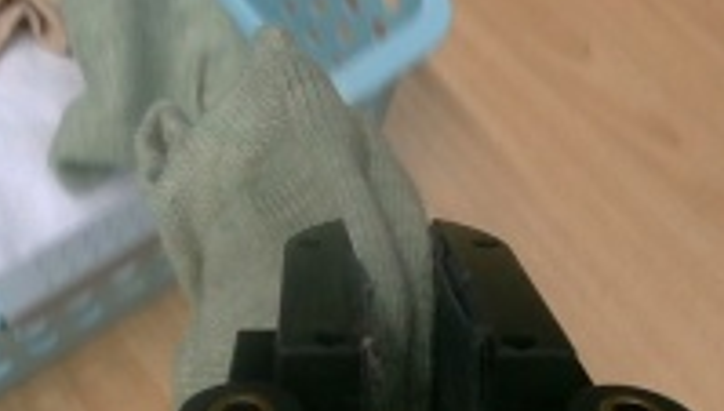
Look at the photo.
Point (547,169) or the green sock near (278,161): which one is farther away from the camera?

point (547,169)

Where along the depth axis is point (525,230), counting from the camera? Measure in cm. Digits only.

28.7

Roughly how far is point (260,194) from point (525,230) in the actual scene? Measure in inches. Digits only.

7.1

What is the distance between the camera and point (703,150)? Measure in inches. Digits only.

12.3

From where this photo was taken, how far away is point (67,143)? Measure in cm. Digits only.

22.8

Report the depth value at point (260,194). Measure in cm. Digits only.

12.4

